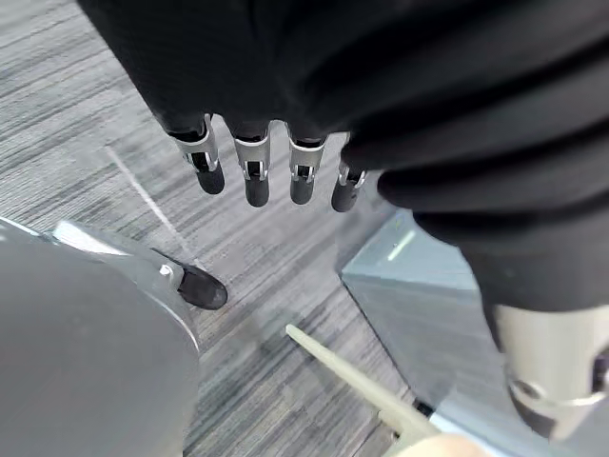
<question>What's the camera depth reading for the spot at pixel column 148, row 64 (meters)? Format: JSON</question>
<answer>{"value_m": 0.067}</answer>
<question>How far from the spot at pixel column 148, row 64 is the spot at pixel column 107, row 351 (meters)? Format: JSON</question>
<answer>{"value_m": 0.141}</answer>
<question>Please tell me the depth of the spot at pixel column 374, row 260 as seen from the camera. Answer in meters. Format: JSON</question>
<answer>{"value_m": 0.652}</answer>
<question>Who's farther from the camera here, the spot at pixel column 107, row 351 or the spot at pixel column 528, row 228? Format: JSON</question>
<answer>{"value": "spot at pixel column 107, row 351"}</answer>
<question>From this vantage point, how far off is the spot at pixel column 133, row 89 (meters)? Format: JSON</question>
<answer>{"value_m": 0.542}</answer>
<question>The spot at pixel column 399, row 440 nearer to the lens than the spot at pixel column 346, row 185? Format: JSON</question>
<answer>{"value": false}</answer>
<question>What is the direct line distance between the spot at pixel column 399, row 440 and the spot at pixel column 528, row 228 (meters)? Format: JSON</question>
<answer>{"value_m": 0.340}</answer>
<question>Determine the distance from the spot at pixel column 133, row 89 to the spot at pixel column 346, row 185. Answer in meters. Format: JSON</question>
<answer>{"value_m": 0.580}</answer>
